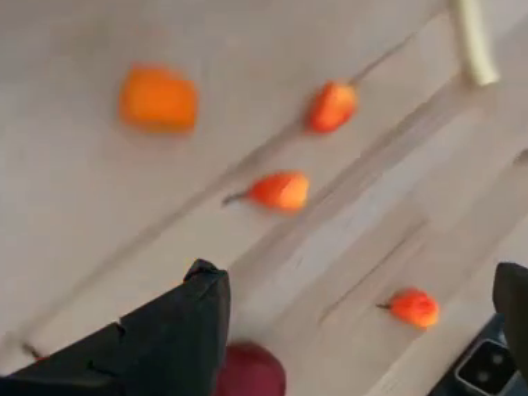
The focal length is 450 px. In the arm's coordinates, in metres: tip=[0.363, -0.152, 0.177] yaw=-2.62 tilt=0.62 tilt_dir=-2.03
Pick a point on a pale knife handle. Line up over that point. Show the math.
Pale knife handle: pixel (471, 21)
Going straight down, the gripper lands at: (182, 228)
Gap right in the image ≈ 0.222 m
Gap up in the image ≈ 0.157 m
Image right, in the arm's axes = (cos(yaw), sin(yaw)) = (cos(-2.62), sin(-2.62)) = (-0.867, -0.498)
Image up, in the arm's axes = (-sin(yaw), cos(yaw)) = (0.498, -0.867)
Move = gap right × image right + gap up × image up = 0.222 × (-0.867, -0.498) + 0.157 × (0.498, -0.867) = (-0.114, -0.247) m
Target = tip + move = (0.363, -0.152) + (-0.114, -0.247) = (0.249, -0.399) m
Distance to move = √((-0.114)² + (-0.247)²) = 0.272 m
Already lined up (within 0.02 m)? 0.272 ≥ 0.02, so no
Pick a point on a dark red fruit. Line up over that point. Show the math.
Dark red fruit: pixel (250, 391)
Going straight down, the gripper lands at: (182, 228)
Gap right in the image ≈ 0.026 m
Gap up in the image ≈ -0.088 m
Image right, in the arm's axes = (cos(yaw), sin(yaw)) = (cos(-2.62), sin(-2.62)) = (-0.867, -0.498)
Image up, in the arm's axes = (-sin(yaw), cos(yaw)) = (0.498, -0.867)
Move = gap right × image right + gap up × image up = 0.026 × (-0.867, -0.498) + (-0.088) × (0.498, -0.867) = (-0.066, 0.063) m
Target = tip + move = (0.363, -0.152) + (-0.066, 0.063) = (0.297, -0.089) m
Distance to move = √((-0.066)² + 0.063²) = 0.091 m
Already lined up (within 0.02 m)? 0.091 ≥ 0.02, so no
